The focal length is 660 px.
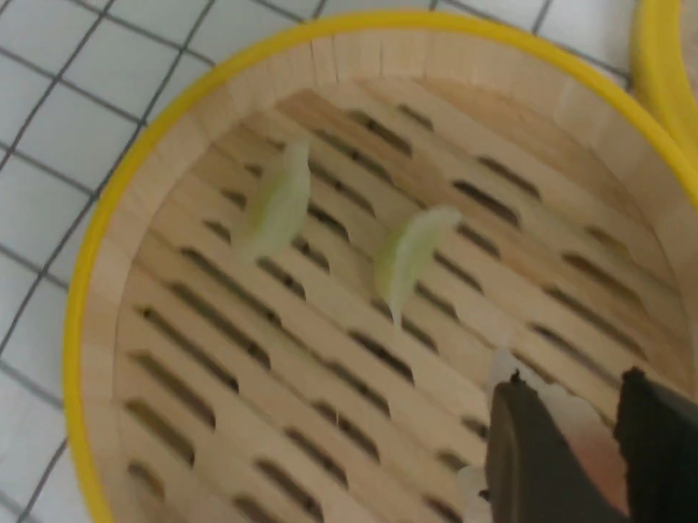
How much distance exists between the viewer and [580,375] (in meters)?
0.236

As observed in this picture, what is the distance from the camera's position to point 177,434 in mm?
240

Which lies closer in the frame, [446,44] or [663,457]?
[663,457]

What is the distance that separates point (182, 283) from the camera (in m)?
0.258

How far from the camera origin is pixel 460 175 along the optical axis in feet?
0.872

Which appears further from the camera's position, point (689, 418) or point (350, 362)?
point (350, 362)

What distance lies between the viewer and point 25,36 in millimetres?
315

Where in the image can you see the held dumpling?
(568, 421)

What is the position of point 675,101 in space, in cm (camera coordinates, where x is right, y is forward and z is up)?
(12.8, 26.7, 6.3)

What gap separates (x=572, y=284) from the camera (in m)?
0.248

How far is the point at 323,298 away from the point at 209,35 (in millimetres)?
137

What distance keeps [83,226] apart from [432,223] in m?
0.150

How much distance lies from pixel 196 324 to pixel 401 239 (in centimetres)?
8.5

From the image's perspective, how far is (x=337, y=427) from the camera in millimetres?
238

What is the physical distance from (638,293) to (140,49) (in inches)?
9.35

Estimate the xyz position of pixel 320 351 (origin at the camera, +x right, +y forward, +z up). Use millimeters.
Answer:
(-11, 251, -35)

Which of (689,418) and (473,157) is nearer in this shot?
(689,418)

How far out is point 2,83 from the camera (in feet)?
1.017
